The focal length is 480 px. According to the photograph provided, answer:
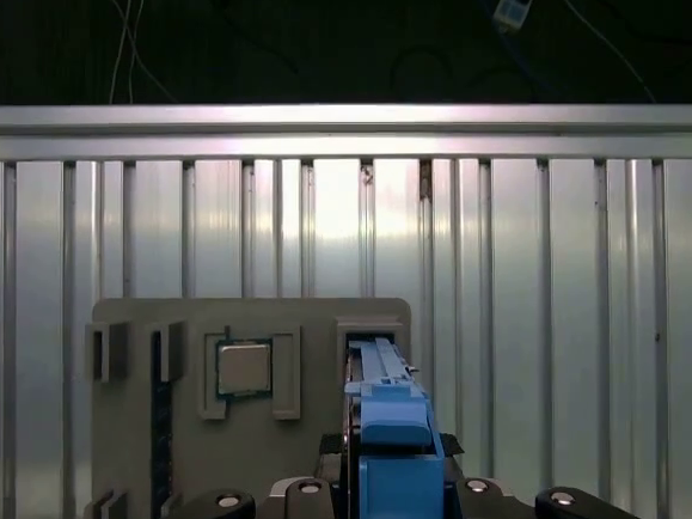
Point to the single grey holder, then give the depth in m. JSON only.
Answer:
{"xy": [274, 459], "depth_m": 0.303}

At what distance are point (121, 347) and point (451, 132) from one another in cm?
25.7

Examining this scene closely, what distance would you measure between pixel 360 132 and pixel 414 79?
3.065ft

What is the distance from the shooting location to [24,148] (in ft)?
1.06

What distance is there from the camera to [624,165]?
322mm

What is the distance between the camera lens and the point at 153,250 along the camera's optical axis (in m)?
0.32

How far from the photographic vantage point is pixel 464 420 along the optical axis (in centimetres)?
31.4

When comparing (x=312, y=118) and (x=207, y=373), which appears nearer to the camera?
(x=207, y=373)

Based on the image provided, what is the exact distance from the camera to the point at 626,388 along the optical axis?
1.034 ft

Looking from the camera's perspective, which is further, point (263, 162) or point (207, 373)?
point (263, 162)

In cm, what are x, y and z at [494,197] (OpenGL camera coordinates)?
(10.1, 4.2, -32.2)

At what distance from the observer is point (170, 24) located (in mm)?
1184

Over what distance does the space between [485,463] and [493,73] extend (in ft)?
3.57

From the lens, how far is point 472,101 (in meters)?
1.18

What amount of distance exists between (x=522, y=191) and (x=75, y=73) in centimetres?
123.7

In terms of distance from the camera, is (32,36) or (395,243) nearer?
(395,243)

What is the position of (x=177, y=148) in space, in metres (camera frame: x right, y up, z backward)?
(-0.113, 0.074, -0.322)

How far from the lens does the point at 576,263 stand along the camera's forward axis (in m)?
0.32
